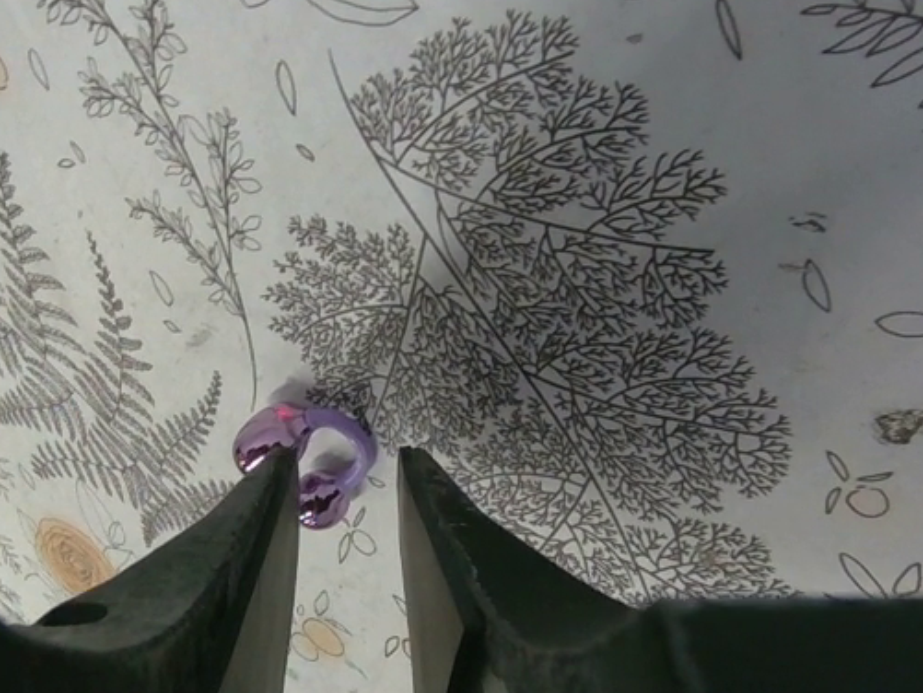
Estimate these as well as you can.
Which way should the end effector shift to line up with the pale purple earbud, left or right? left
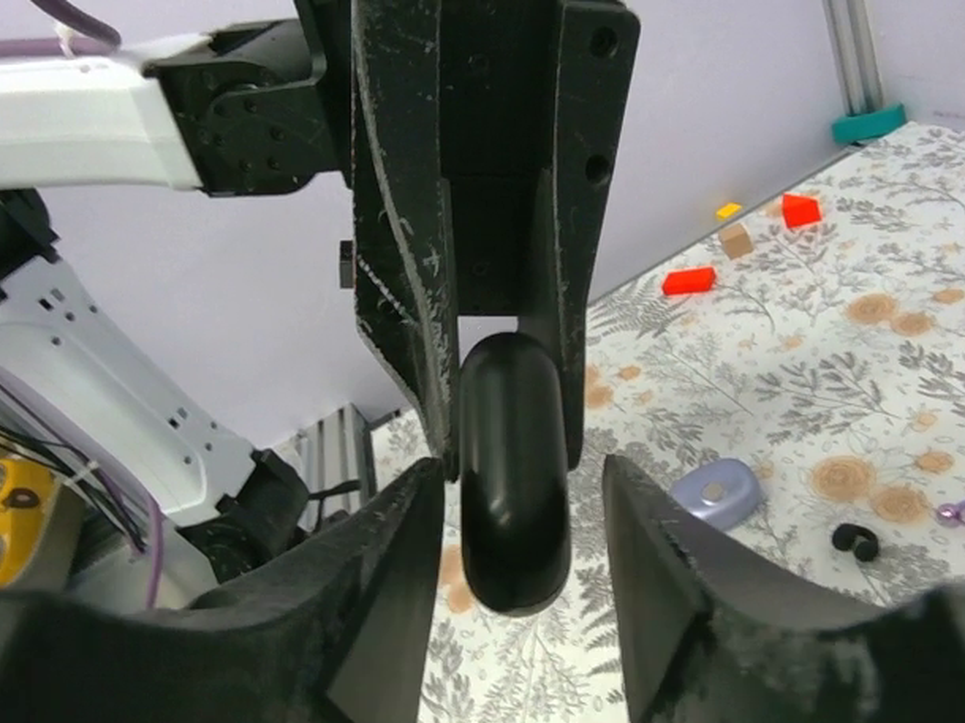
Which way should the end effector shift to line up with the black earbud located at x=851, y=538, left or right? right
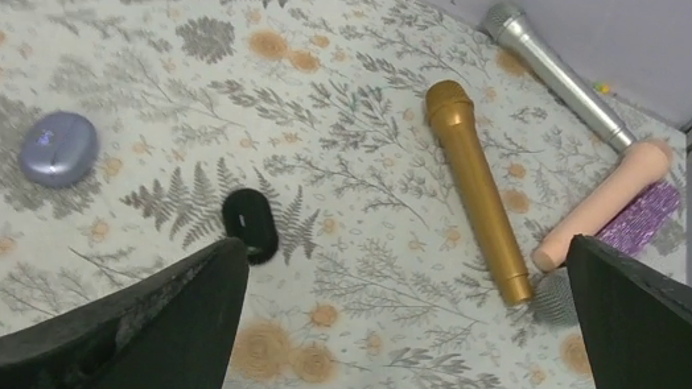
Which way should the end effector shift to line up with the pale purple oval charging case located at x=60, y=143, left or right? left
